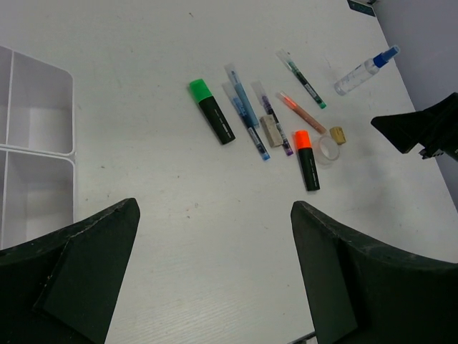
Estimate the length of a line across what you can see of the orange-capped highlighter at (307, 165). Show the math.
True size ~ 10.5 cm
Edge pixels: (300, 130), (313, 190)
Apparent size = sqrt((313 - 300)**2 + (190 - 130)**2) = 61 px
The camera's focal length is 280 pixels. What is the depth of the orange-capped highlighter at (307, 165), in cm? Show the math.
Depth = focal length * true size / apparent size = 280 * 10.5 / 61 = 48.2 cm
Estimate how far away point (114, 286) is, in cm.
12.1
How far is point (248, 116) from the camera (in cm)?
45.5
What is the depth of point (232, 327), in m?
0.351
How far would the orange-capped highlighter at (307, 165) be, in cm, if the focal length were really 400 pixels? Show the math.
Depth = focal length * true size / apparent size = 400 * 10.5 / 61 = 68.9 cm
